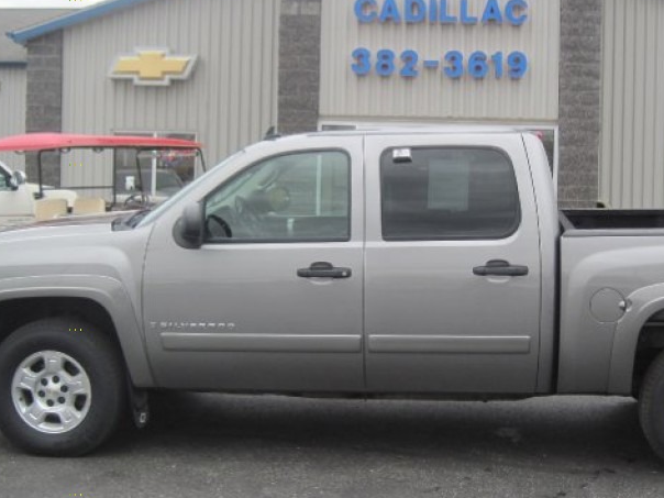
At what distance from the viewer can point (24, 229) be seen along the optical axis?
599 centimetres

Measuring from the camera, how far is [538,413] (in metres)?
6.79

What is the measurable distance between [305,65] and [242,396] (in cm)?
990

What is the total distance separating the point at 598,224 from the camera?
6938mm

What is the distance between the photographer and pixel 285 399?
7.18 metres

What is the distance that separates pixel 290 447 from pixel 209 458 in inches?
19.3

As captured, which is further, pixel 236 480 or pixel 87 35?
pixel 87 35

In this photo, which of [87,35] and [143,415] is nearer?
[143,415]

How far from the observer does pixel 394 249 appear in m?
5.38

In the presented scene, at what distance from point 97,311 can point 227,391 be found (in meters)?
0.85

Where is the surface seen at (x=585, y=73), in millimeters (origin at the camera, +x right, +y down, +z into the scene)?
(4074, -2829, 16004)

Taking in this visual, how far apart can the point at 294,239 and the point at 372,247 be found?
432 millimetres

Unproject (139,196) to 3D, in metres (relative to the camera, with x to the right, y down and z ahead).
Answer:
(-2.72, -0.75, 14.62)

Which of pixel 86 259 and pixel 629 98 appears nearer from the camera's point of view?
pixel 86 259

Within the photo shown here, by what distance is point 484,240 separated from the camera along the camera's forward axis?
5.35 meters

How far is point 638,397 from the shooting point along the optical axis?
5.50m

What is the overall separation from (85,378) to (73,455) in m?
0.44

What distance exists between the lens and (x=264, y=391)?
222 inches

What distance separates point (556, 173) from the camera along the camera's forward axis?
53.6 feet

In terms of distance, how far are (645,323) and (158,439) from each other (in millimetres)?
2924

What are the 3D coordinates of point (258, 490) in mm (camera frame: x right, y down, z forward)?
(-365, 1222, 5253)
